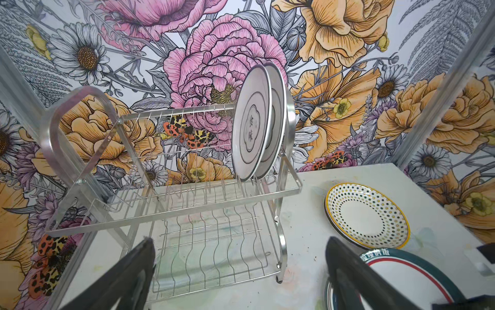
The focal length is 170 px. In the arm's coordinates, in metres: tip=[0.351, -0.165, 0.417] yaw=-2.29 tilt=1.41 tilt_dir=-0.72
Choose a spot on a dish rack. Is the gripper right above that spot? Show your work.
Dish rack: pixel (77, 93)
Spot straight below the gripper: below the picture
Offset right in the picture ≈ -0.237 m
Offset up in the picture ≈ 0.211 m
Picture right, in the arm's axes = (cos(yaw), sin(yaw)) = (cos(-2.29), sin(-2.29)) = (-0.659, -0.752)
Picture up, in the arm's axes = (-sin(yaw), cos(yaw)) = (0.752, -0.659)
Move = offset right × picture right + offset up × picture up = -0.237 × (-0.659, -0.752) + 0.211 × (0.752, -0.659) = (0.315, 0.039) m
Target = tip + move = (0.351, -0.165) + (0.315, 0.039) = (0.666, -0.126) m
Distance to move = √(0.315² + 0.039²) = 0.317 m
Lined up (within 0.02 m)? 0.317 ≥ 0.02, so no
